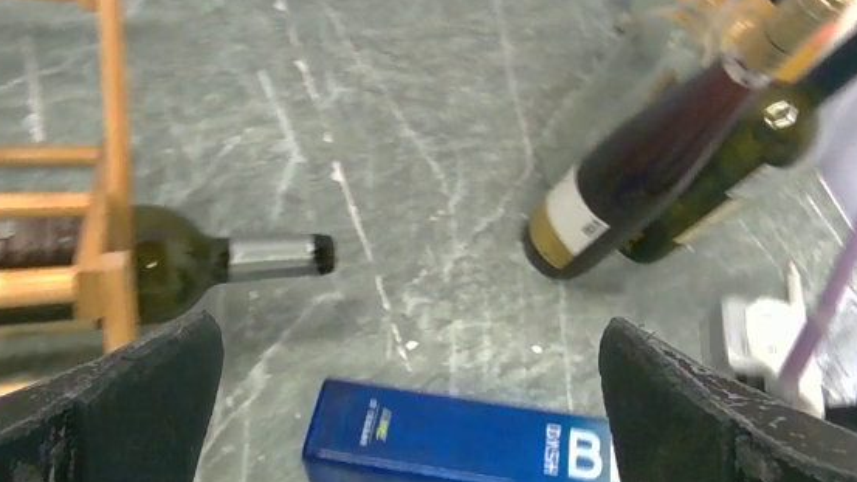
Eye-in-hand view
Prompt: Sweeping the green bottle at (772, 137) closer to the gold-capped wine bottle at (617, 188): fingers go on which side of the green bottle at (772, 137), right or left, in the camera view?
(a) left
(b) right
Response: (b) right

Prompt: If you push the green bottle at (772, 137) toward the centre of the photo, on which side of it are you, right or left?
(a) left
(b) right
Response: (b) right

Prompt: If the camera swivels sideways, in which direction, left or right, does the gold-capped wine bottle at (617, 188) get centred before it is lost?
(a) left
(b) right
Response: (b) right

